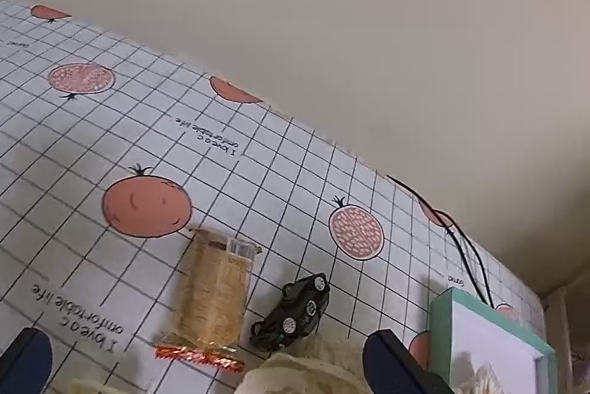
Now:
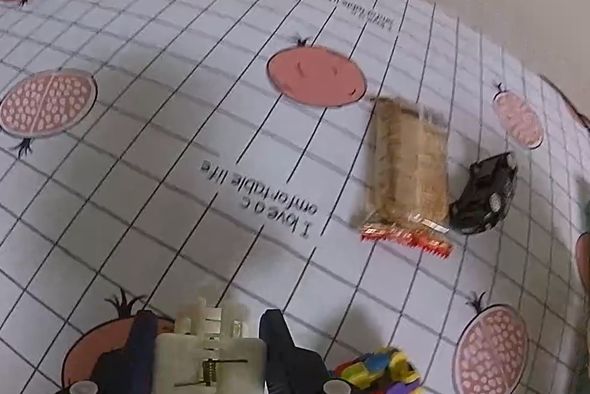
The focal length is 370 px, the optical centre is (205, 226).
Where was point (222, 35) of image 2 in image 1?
[71, 164]
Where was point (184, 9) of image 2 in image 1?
[47, 132]
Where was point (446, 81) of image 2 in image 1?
[278, 203]
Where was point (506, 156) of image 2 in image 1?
[314, 279]
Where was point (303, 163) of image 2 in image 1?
[117, 289]
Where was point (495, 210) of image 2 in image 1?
[290, 332]
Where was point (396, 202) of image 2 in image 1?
[187, 328]
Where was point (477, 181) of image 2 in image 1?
[284, 302]
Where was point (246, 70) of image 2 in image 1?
[83, 201]
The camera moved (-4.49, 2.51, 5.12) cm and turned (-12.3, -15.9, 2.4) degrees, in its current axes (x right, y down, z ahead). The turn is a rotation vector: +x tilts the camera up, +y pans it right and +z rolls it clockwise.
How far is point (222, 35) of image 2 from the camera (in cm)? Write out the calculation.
In image 1: (71, 164)
Lens distortion: too large to triangulate
Depth ~ 24.1 cm
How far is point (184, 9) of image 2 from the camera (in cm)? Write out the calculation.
In image 1: (47, 132)
Lens distortion: too large to triangulate
Depth ~ 25.4 cm
